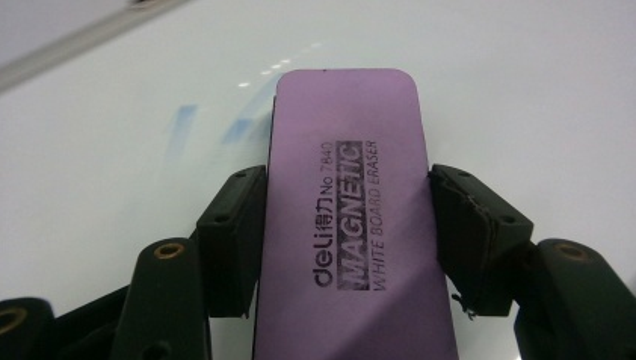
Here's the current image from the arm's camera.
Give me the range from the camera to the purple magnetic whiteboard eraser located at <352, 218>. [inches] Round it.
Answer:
It's roughly 3 inches from the lens.
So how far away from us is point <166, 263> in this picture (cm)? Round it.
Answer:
Approximately 6 centimetres.
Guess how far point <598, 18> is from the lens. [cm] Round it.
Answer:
About 17 centimetres from the camera.
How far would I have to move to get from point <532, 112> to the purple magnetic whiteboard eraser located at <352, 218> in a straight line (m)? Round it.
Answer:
Around 0.11 metres, point to point.
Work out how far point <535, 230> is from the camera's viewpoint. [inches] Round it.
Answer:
Approximately 5 inches.
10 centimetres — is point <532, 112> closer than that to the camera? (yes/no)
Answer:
No
